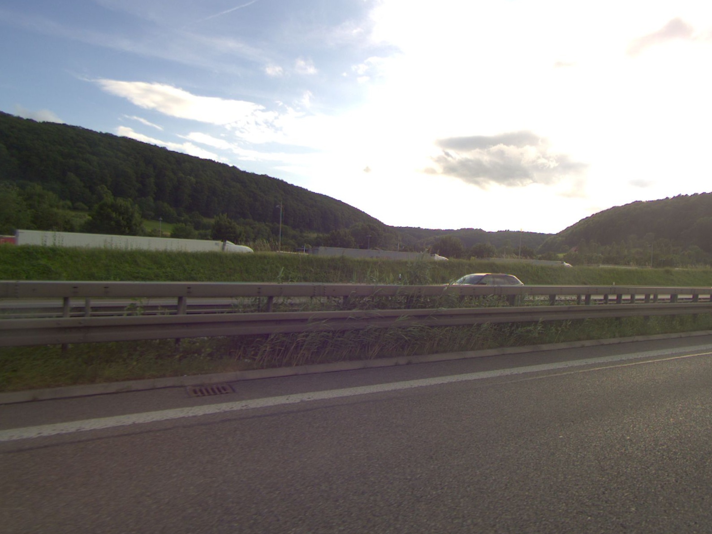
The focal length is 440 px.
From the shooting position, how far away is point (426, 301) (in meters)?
8.22

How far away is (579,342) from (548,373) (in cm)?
337

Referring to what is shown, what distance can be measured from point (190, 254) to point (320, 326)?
21975 millimetres

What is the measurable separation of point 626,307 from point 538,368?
19.0 feet

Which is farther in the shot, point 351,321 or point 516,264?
point 516,264

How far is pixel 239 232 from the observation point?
244 ft

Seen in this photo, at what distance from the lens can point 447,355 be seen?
7.59m

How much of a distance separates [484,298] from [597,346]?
2428 millimetres

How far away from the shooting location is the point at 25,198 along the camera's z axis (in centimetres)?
5311

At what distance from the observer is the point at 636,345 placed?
9.14 metres

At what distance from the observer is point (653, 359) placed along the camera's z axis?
761 centimetres

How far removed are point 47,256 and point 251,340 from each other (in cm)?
2184

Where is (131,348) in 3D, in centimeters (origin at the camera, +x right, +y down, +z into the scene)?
(-300, 105, 604)

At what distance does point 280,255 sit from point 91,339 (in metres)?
23.8

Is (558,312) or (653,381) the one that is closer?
(653,381)

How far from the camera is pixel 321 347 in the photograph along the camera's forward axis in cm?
705

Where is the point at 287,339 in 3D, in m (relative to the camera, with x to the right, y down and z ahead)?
(-1.07, 1.11, 7.02)

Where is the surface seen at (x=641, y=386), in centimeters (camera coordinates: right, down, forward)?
(386, 155, 577)

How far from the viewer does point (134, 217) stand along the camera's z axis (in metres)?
64.6

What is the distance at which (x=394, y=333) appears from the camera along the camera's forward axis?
7.36 metres

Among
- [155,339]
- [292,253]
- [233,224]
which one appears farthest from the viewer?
[233,224]

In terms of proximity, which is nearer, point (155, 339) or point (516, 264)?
point (155, 339)

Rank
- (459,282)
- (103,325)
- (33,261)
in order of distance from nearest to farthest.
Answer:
(103,325), (459,282), (33,261)
